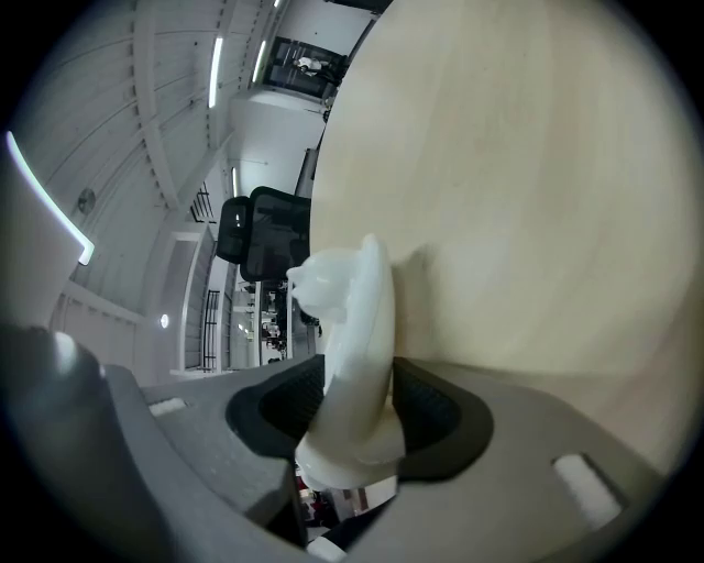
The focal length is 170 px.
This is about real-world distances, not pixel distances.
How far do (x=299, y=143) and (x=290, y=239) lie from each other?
462.2 cm

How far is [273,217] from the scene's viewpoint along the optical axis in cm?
71.3

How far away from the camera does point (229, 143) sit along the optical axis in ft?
9.790

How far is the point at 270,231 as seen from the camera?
714 millimetres

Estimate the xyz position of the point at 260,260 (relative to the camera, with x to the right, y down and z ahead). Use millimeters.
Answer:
(-440, -83, 705)

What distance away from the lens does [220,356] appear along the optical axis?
53.48 inches

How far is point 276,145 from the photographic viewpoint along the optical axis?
3.494 meters

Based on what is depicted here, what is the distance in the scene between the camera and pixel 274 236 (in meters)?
0.722

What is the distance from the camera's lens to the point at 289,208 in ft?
2.408

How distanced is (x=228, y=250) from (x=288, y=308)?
1.344 metres

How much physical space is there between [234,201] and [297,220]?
1.029ft

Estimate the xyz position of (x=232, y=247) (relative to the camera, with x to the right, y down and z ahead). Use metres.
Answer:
(-0.564, -0.138, 0.658)

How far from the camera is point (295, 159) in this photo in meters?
4.061

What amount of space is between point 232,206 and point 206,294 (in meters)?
1.976

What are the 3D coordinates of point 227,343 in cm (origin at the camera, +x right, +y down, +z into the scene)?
(-162.6, 83.1, 172.6)

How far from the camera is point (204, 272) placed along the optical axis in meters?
1.724
